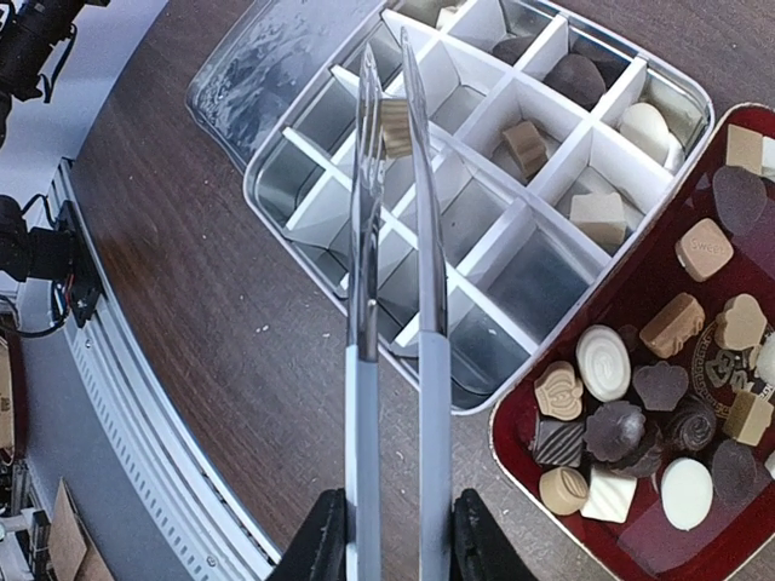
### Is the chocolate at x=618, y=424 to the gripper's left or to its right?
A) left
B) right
B)

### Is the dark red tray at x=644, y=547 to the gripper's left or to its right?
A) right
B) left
A)

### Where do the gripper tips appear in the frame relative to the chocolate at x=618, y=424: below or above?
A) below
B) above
A)

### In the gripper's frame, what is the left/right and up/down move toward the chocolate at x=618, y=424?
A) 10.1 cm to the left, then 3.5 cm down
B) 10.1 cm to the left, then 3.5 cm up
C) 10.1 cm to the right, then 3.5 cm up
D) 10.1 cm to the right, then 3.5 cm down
D)

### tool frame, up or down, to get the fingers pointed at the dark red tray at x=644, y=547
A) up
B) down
B)

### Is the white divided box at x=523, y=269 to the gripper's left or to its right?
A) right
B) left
A)

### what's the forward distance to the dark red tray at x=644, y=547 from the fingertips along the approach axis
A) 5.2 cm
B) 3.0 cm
B)

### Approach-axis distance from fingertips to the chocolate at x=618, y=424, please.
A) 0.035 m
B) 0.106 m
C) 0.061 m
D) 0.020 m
C)

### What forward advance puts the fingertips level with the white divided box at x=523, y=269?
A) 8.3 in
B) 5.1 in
B)

